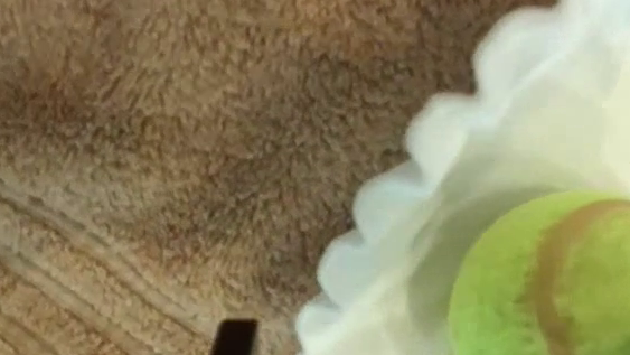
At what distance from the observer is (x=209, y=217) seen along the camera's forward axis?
0.742 ft

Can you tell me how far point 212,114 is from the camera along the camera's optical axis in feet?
0.722

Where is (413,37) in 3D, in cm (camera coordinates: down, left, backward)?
(-3.4, -2.4, -20.8)

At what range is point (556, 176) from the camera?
0.214m

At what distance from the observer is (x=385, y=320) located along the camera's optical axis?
0.685 feet

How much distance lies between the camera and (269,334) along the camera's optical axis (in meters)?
0.237

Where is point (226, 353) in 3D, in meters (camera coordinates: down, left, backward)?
(0.030, 0.015, -0.137)

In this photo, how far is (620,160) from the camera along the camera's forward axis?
8.35 inches

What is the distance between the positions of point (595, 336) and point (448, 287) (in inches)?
2.09

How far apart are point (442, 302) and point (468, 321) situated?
2.6 centimetres

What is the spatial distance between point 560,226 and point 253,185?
3.20 inches

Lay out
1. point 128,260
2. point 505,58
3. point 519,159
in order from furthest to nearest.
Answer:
point 128,260 > point 519,159 > point 505,58

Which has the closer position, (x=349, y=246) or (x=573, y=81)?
(x=349, y=246)

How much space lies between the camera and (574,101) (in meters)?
0.204

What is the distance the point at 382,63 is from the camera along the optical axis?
209mm

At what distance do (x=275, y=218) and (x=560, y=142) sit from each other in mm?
76

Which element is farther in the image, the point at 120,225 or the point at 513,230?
the point at 120,225

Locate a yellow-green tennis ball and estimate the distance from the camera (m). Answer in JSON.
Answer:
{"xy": [584, 327], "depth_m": 0.170}
